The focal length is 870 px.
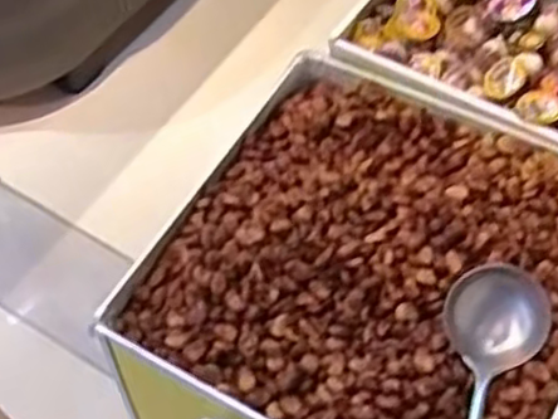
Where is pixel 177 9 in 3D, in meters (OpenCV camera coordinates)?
(-0.251, -0.492, 2.174)

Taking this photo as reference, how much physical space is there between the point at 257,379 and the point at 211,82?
4.320 feet

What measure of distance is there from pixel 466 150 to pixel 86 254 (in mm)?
1054

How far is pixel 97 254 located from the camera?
178.5 cm

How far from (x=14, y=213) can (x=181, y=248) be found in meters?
1.098

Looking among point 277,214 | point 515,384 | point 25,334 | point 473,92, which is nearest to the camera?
point 515,384

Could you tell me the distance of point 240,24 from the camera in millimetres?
2118

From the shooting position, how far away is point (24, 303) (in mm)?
1761

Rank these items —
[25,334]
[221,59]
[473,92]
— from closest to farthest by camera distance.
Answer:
[473,92] < [25,334] < [221,59]

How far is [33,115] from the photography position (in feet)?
6.664

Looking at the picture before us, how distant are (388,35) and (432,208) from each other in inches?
9.53

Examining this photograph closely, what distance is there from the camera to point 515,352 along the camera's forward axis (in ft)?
2.537

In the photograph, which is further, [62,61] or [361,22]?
[62,61]

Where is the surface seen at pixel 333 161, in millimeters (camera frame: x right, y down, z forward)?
(58, -50, 930)

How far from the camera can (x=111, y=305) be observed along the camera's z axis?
2.686 feet

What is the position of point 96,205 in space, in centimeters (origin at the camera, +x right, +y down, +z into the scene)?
(-42.0, -0.9, 198.3)

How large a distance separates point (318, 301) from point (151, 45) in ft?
4.556

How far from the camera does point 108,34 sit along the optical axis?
193.3cm

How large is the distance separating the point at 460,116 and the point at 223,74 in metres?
1.157

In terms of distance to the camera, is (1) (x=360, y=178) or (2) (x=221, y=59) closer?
(1) (x=360, y=178)

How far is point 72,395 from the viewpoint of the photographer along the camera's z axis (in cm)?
176.5

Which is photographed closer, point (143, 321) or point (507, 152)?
point (143, 321)

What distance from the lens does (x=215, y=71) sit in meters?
2.044
